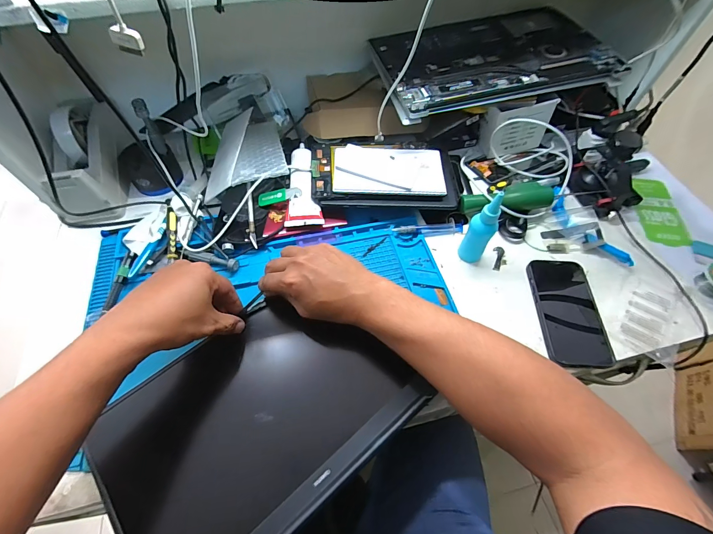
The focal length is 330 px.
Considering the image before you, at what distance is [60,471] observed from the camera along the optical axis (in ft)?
0.837

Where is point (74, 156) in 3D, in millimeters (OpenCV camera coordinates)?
(-420, -165, 473)

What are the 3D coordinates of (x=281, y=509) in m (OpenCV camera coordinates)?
(-0.074, 0.238, 0.321)

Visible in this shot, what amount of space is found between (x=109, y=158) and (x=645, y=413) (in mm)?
1524

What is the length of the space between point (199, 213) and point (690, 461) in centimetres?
147.0

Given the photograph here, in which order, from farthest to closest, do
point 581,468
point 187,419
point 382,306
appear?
point 187,419 > point 382,306 > point 581,468

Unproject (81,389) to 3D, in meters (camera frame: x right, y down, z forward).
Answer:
(-0.213, 0.095, 0.248)

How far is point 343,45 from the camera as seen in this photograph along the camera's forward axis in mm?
593

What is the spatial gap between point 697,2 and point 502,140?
0.349 meters

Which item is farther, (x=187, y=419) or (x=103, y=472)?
(x=187, y=419)

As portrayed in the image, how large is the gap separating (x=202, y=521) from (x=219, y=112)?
637 millimetres

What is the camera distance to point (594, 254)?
504mm

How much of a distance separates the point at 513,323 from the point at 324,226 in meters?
0.297

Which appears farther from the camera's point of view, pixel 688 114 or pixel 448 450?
pixel 688 114

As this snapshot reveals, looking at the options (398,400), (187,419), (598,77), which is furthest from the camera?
(598,77)

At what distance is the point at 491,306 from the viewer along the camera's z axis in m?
0.452

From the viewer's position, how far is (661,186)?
59.2 centimetres

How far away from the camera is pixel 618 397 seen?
1.068 meters

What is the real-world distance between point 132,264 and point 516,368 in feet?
1.595

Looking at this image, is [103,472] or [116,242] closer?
[103,472]

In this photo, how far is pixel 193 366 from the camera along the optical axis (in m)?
0.472

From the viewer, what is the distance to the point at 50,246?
4.849 ft

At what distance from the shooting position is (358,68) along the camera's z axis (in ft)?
1.993
